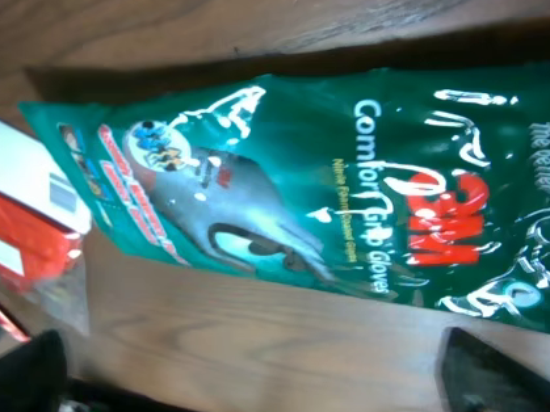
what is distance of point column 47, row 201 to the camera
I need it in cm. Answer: 30.8 centimeters
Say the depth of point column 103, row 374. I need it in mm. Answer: 588 millimeters
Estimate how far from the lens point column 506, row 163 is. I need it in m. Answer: 0.158 meters
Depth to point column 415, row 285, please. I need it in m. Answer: 0.218 meters
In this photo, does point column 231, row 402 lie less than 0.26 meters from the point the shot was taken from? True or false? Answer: false
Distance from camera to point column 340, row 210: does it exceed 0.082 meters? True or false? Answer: true
